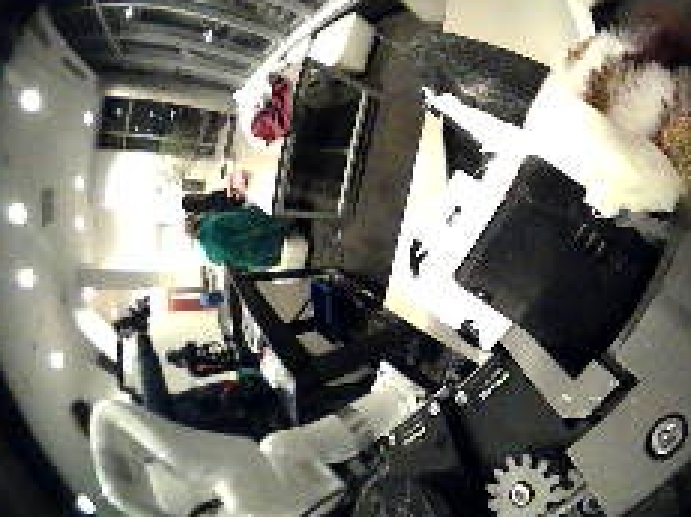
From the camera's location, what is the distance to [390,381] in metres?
0.514

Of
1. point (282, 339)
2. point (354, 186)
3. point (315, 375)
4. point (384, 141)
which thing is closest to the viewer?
point (315, 375)

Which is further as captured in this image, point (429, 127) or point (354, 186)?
point (354, 186)

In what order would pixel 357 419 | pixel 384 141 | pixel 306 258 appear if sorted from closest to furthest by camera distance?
pixel 357 419
pixel 384 141
pixel 306 258

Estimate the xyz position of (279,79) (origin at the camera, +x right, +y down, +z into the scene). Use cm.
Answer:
(-47.0, -109.9, 114.7)

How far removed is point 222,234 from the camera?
5.853ft

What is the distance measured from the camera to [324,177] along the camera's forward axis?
6.452ft

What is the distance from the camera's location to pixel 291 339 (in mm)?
794

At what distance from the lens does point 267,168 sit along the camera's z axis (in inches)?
53.12

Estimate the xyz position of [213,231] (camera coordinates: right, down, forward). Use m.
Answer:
(-1.097, -0.188, 1.767)

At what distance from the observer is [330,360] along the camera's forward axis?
2.291 ft

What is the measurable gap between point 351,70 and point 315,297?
174.5cm

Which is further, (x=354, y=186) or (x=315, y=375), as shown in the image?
(x=354, y=186)

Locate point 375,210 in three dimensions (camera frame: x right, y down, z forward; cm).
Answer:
(19.7, -32.1, 149.4)

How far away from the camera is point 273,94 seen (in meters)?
1.118

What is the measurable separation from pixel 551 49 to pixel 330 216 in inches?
56.45

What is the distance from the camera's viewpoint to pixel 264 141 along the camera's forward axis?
130.0 centimetres

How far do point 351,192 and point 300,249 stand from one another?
782 millimetres

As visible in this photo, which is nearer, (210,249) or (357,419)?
(357,419)

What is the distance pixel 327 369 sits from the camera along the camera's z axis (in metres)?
0.675

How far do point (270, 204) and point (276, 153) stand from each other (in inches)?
11.85

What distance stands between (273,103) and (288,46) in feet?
6.815

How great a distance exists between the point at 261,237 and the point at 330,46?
1712 mm
